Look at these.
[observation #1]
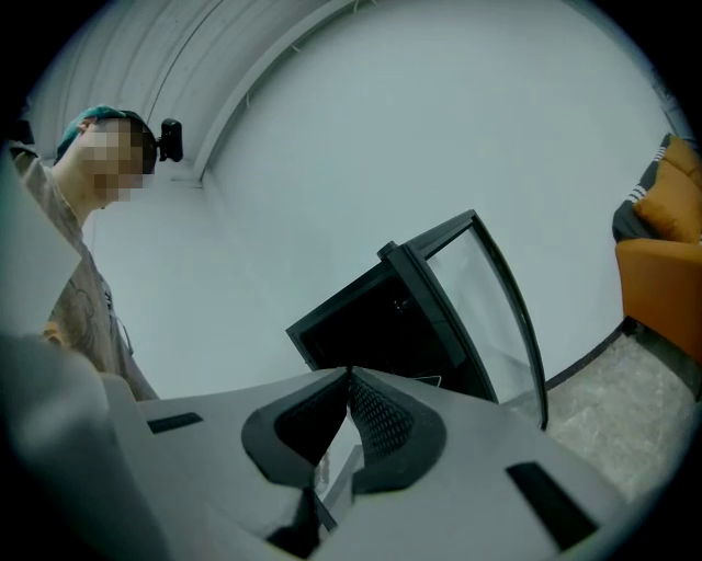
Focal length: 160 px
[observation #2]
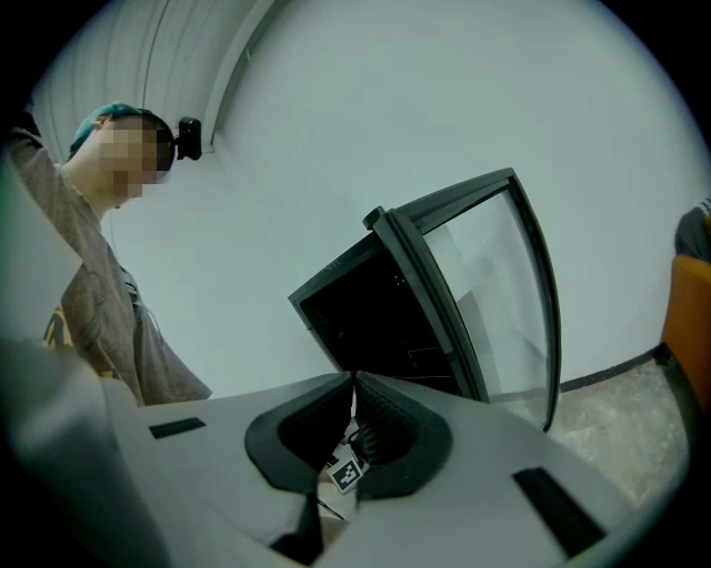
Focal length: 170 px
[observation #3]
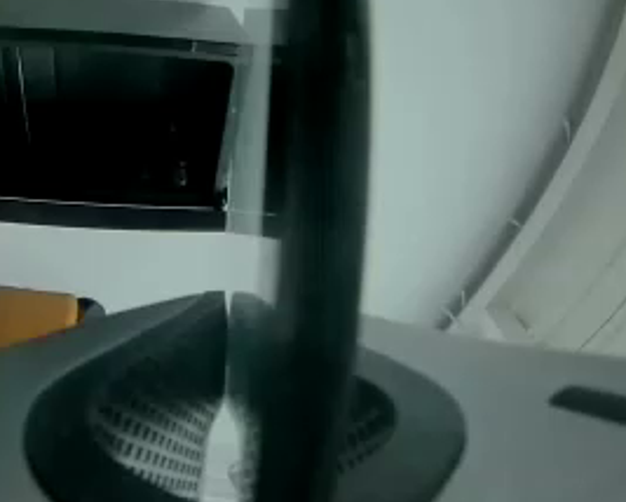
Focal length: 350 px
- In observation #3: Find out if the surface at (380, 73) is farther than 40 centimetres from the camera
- yes
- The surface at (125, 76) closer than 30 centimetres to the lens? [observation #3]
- no
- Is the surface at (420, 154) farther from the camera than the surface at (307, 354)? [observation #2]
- no
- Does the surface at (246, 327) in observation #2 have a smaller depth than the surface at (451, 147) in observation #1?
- no
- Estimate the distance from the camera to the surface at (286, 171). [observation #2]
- 75.4 centimetres
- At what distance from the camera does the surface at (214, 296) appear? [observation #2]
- 77.6 centimetres
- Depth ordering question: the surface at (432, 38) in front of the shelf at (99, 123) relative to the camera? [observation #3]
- no
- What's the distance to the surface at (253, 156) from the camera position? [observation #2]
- 81.6 centimetres
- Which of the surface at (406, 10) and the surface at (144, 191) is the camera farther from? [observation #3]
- the surface at (406, 10)
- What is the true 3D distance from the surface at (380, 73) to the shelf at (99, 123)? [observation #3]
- 85.6 centimetres
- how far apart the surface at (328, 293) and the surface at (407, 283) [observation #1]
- 59.7 centimetres
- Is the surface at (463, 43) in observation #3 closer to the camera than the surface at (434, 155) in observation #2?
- no
